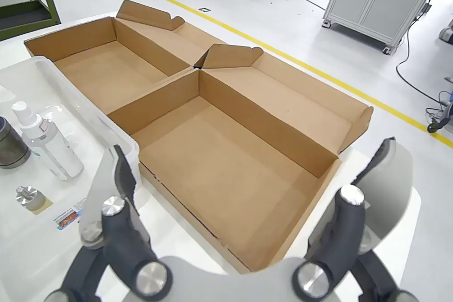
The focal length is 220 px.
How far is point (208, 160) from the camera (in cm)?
38.0
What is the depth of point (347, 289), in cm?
27.6
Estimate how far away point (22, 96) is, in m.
0.367
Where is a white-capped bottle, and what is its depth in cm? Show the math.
Pixel: (42, 135)
Opposite edges: (31, 150), (58, 129)
Size in pixels = √((58 − 31)² + (150 − 129)²) = 34 px
Actual size ≈ 4.0 cm
Distance = focal length × actual size / size in pixels = 220 × 4.0 / 34 = 25.9 cm
